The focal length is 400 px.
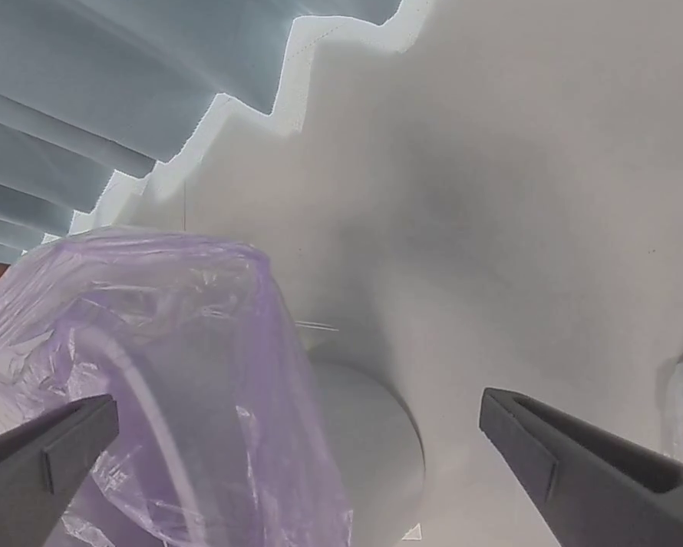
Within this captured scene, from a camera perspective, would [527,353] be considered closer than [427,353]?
Yes

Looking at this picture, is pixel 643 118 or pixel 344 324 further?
pixel 344 324

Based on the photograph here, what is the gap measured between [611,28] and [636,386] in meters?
0.293

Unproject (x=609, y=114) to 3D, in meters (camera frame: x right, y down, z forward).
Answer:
(0.222, -0.120, 0.273)

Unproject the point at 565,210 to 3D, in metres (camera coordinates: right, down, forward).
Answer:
(0.177, -0.045, 0.289)

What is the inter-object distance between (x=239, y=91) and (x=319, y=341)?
0.959 ft

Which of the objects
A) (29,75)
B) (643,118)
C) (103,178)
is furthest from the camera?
(103,178)

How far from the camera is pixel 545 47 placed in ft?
1.000

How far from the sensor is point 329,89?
17.31 inches

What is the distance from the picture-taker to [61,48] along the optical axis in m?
0.344

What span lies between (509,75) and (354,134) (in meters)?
0.170

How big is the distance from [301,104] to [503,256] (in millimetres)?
307

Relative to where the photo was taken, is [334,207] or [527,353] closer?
[527,353]

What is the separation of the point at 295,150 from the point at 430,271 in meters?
0.223

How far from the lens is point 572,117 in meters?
0.290

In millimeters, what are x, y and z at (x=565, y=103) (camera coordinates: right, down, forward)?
(194, -137, 293)

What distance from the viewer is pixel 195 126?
0.525 meters

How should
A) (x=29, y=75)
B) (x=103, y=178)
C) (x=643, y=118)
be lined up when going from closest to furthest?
1. (x=643, y=118)
2. (x=29, y=75)
3. (x=103, y=178)

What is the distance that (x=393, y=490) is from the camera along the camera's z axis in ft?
0.898

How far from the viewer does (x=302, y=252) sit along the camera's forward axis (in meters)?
0.425

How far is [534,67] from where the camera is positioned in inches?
12.20

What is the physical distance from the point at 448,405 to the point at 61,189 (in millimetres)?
691

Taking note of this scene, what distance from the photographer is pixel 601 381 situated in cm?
26.1
